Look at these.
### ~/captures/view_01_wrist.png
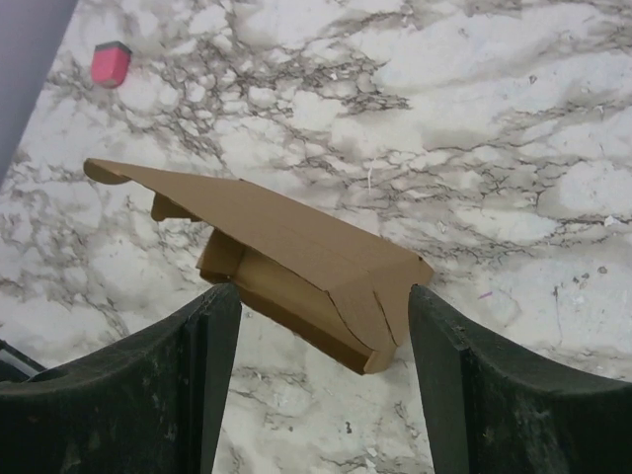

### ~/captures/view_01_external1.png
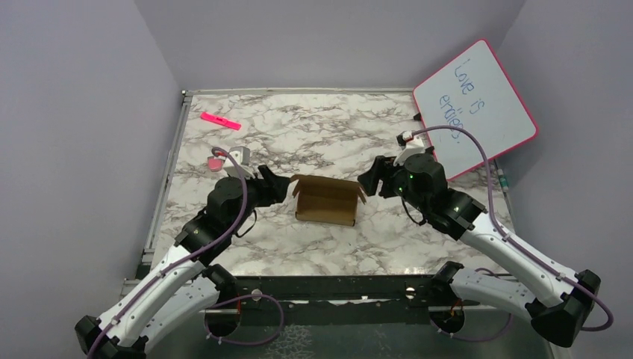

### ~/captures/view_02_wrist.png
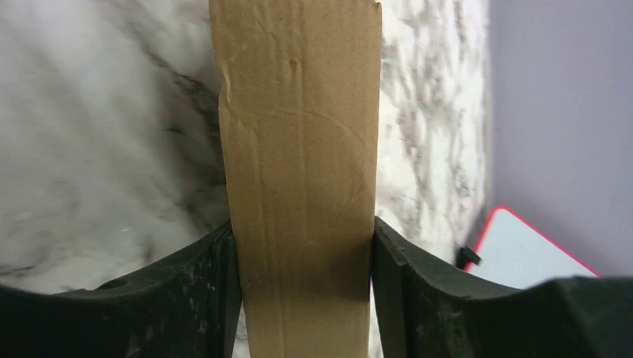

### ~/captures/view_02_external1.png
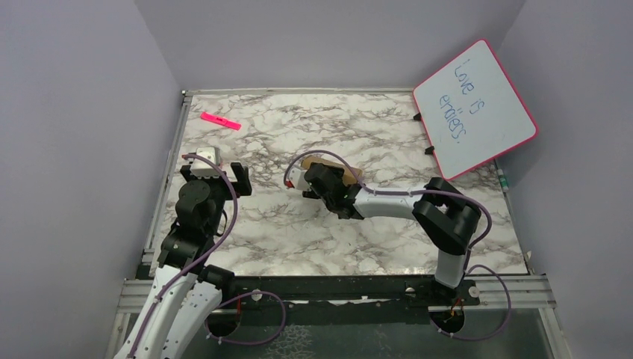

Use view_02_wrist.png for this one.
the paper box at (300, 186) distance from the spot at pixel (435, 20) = 29.2 centimeters
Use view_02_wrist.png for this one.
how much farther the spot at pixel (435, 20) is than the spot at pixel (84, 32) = 19.7 centimeters
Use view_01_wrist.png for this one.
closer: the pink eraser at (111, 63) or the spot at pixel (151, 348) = The spot at pixel (151, 348)
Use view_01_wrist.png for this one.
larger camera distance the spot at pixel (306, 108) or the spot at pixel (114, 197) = The spot at pixel (114, 197)
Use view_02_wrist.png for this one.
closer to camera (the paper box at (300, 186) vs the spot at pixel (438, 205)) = The paper box at (300, 186)
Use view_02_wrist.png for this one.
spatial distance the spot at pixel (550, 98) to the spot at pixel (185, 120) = 49.6 centimeters
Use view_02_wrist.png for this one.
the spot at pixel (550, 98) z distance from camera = 45.1 centimeters
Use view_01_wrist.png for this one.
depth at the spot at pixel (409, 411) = 33.4 centimeters
